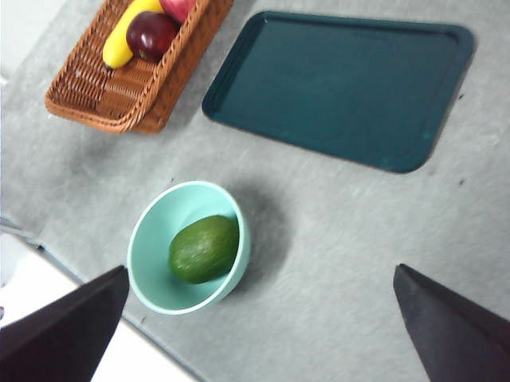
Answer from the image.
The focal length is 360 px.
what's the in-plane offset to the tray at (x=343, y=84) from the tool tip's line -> 8.5 centimeters to the right and 3.9 centimeters up.
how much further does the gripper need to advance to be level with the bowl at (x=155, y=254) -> 20.3 centimeters.
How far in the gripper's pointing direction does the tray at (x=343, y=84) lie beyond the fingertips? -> 28.9 centimeters.
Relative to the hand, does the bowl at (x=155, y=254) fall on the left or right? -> Left.
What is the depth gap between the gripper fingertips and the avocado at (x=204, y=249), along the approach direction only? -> 18.0 centimeters.
